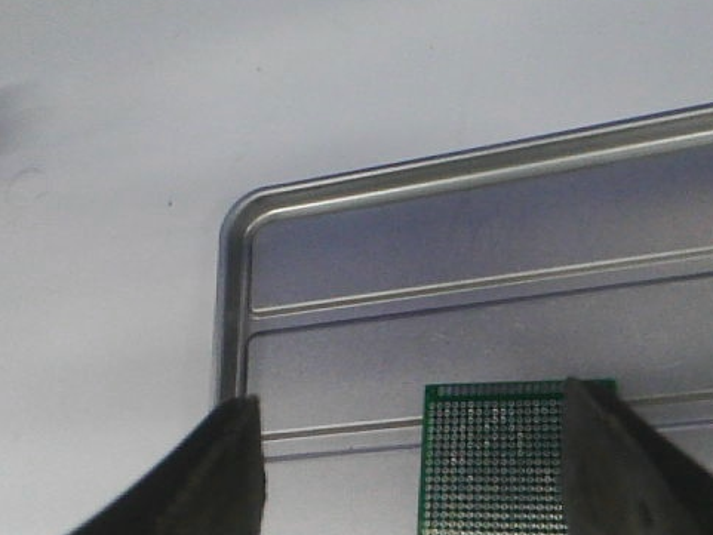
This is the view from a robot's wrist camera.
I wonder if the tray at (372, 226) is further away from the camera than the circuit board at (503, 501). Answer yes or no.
Yes
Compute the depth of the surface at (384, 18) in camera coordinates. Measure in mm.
It's 293 mm away.
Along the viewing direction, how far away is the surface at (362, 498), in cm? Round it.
Maybe 23 cm.
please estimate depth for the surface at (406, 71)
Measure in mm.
It's 281 mm away.
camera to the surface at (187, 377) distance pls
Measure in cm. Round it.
Roughly 27 cm from the viewpoint.
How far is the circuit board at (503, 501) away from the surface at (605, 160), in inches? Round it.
The distance is about 5 in.
